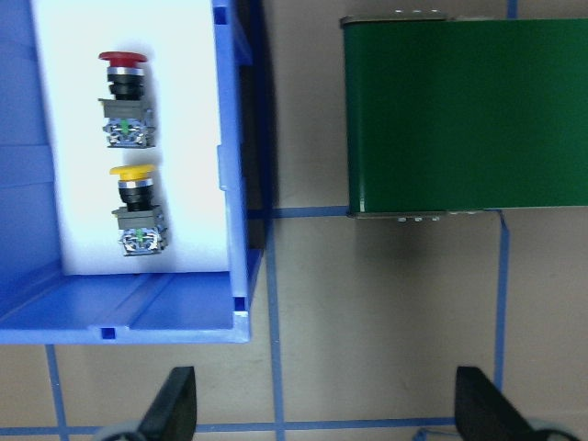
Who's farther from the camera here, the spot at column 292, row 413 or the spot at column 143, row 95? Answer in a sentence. The spot at column 292, row 413 is further.
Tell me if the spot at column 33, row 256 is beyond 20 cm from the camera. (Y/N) Y
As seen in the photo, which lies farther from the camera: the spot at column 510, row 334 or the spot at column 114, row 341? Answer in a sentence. The spot at column 510, row 334 is the farther one.
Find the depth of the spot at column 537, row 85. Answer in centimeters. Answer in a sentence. The depth is 34.3 cm.
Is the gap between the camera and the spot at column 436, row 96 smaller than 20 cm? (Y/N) N
